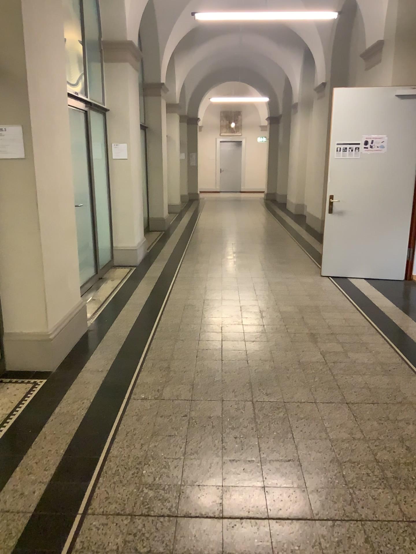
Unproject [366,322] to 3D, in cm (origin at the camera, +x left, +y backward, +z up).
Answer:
(-151, -438, -49)

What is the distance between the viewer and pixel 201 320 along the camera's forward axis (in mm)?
4480

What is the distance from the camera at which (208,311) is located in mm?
4723

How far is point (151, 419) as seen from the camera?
9.05 feet

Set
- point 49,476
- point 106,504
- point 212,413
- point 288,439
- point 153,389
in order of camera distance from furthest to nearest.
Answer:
1. point 153,389
2. point 212,413
3. point 288,439
4. point 49,476
5. point 106,504

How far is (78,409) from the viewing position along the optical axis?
2.88m

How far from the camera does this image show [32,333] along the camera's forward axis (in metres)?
3.38

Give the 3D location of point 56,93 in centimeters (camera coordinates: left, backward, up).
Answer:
(107, -327, 126)

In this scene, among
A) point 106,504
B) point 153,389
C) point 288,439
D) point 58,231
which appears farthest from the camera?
point 58,231

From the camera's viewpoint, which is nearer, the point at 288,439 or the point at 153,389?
the point at 288,439

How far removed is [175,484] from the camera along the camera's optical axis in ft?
7.26

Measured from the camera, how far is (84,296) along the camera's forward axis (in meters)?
4.55

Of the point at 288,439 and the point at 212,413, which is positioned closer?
the point at 288,439

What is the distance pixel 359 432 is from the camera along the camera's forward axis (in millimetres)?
2621

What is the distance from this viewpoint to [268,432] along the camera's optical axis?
2.63 meters

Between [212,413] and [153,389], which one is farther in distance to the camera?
[153,389]

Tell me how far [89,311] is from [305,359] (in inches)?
79.8

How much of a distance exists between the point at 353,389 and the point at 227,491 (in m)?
1.31

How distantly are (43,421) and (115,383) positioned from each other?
597mm

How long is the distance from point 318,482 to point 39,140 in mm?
2762

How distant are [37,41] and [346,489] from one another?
3.26m

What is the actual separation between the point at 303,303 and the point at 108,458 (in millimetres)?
3067

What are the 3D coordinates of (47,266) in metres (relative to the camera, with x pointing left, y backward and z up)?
(1.16, -3.36, 0.03)
